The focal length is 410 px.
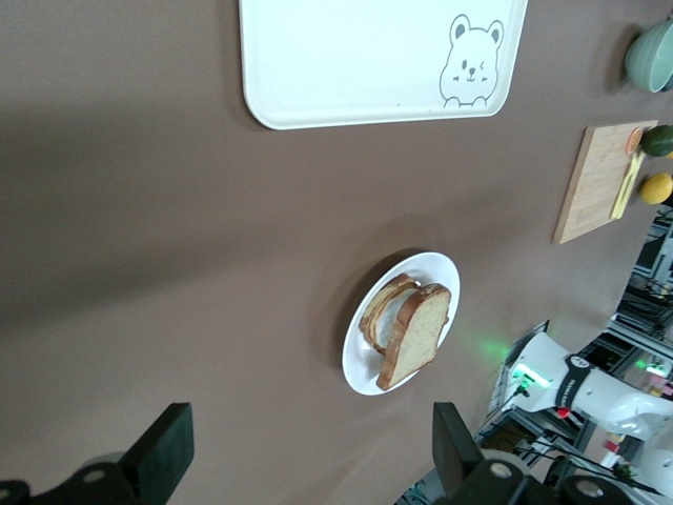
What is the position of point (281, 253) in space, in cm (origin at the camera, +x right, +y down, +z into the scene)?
(-6.1, -0.4, 42.7)

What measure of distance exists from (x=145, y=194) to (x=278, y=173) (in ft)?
0.395

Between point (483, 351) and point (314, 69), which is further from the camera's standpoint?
point (483, 351)

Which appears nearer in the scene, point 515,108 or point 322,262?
point 322,262

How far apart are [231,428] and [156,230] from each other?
10.54 inches

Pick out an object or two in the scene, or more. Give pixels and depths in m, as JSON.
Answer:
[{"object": "speckled tan slice", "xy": [417, 336], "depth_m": 0.535}]

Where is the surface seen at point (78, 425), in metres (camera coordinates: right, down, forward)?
(-0.234, 0.150, 0.360)

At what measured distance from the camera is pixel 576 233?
886 mm

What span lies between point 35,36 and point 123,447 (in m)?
0.358

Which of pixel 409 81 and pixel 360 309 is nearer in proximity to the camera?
pixel 409 81

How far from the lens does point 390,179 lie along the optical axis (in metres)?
0.486

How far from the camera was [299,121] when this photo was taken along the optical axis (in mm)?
378

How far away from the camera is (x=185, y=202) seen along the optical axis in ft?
1.131

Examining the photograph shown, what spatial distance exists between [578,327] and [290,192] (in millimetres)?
1169

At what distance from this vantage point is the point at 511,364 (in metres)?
0.975

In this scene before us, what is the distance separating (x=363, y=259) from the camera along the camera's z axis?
50.9 cm

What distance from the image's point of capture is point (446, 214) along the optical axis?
583 millimetres

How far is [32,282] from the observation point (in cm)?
29.6
